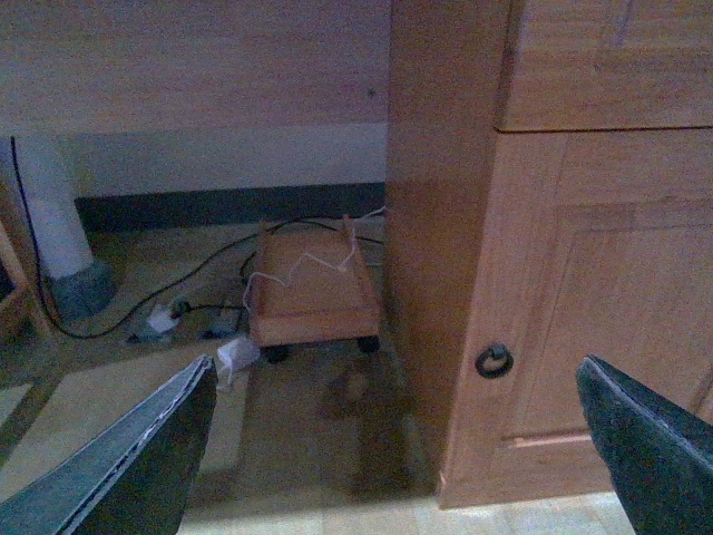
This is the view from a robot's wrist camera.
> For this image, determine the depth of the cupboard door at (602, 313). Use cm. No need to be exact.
43cm
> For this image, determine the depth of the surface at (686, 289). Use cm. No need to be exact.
42cm
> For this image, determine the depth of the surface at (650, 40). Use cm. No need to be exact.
31cm
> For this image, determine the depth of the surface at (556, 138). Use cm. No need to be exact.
33cm
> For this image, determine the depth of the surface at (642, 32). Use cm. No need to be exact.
31cm
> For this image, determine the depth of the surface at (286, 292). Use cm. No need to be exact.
105cm
